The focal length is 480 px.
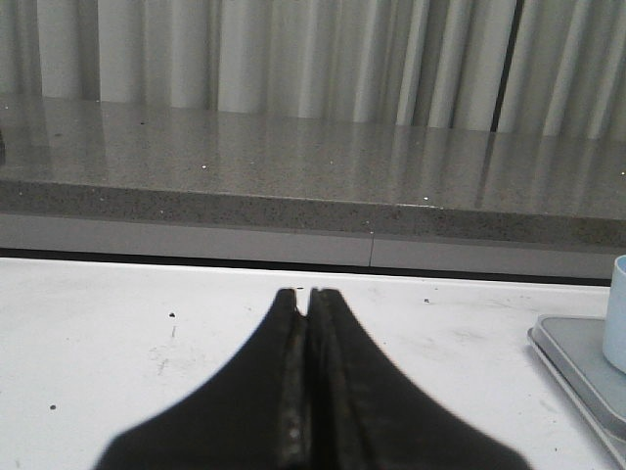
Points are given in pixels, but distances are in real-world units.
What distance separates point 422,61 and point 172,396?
102.0 centimetres

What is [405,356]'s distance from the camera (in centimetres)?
45.1

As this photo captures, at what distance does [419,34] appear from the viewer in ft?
3.682

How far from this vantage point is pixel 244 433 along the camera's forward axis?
60 mm

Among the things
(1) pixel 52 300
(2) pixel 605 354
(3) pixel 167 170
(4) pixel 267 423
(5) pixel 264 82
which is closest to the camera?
(4) pixel 267 423

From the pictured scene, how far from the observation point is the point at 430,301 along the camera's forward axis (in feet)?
1.823

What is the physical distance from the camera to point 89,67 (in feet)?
3.692

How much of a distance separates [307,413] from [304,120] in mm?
1079

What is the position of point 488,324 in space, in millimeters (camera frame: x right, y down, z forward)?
(187, 119, 517)

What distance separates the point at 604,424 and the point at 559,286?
29.0 centimetres

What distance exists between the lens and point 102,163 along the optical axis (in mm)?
642

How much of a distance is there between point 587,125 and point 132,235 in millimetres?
1146

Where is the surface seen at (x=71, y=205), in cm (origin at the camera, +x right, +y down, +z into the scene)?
(-28.2, -0.9, 56.3)

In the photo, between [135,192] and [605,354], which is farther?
[135,192]

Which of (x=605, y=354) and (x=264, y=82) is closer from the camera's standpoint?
(x=605, y=354)

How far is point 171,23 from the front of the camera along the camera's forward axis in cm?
106.6

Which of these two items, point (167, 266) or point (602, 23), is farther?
point (602, 23)

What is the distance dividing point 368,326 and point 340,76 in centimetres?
81.8

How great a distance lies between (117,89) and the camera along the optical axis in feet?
3.637

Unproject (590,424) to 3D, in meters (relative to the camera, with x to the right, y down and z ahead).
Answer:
(0.212, 0.162, 0.370)

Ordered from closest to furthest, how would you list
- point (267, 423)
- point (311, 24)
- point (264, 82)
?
point (267, 423) < point (311, 24) < point (264, 82)

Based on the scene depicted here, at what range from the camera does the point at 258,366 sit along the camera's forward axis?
8.1cm

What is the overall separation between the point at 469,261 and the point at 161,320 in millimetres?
380
